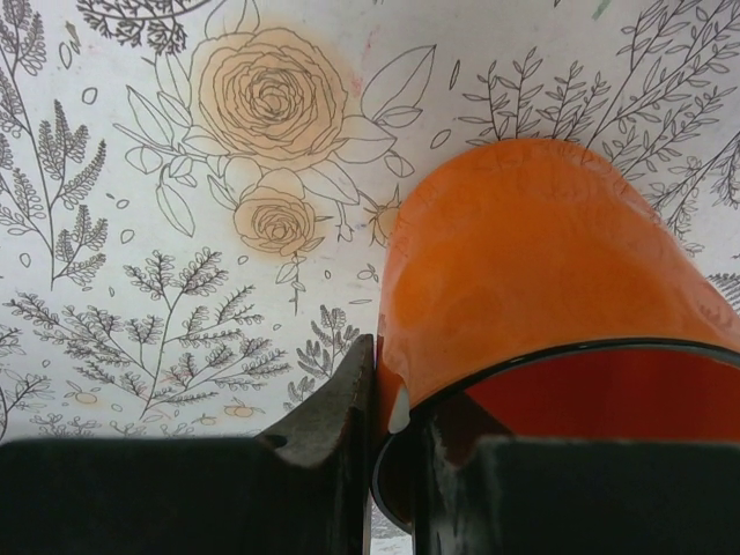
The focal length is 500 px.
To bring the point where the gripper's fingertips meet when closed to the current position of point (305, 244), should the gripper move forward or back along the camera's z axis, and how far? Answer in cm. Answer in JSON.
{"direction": "forward", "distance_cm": 2.3}

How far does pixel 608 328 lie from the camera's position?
82mm

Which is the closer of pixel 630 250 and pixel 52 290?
pixel 630 250

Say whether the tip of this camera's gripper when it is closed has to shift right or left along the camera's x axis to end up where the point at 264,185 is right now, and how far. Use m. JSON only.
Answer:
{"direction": "left", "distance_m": 0.039}

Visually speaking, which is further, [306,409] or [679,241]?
[679,241]

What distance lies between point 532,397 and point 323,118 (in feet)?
0.325

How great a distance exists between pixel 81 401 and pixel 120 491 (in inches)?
9.34

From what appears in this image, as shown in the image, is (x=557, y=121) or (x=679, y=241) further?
(x=679, y=241)

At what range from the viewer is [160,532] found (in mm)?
31

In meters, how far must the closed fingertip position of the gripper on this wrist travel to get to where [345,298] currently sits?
0.047

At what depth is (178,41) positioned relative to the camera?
0.123 metres

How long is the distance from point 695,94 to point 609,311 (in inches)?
3.66

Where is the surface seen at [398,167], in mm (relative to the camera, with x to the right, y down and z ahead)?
(9, -33, 151)

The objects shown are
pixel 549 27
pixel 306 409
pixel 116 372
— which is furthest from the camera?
pixel 116 372

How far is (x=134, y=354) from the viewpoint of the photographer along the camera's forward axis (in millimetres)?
211

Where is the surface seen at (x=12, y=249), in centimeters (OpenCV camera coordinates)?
(-11.6, -0.9, 16.8)

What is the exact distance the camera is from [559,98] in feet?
0.450

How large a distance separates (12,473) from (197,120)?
12.0 cm

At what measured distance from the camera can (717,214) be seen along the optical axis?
16.9 cm

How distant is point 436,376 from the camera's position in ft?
0.297

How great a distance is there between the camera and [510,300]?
0.303 ft

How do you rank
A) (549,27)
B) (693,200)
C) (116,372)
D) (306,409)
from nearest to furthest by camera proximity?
(306,409)
(549,27)
(693,200)
(116,372)

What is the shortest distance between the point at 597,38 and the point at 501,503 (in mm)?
131

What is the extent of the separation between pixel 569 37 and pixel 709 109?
5.2 centimetres

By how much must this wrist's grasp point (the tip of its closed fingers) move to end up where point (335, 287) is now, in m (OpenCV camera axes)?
(-0.019, -0.016, 0.038)

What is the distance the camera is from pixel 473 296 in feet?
0.320

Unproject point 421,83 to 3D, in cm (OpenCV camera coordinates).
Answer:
(1.4, -5.1, 13.3)
